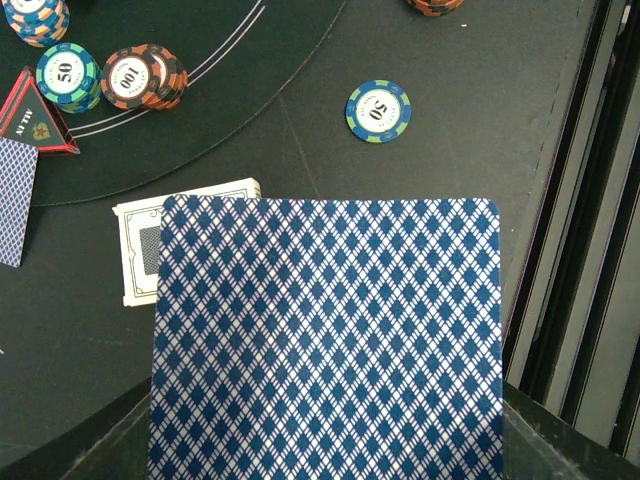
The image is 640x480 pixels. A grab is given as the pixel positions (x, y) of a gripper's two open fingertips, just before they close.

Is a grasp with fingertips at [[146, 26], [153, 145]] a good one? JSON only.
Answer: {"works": true}

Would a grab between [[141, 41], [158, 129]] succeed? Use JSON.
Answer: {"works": true}

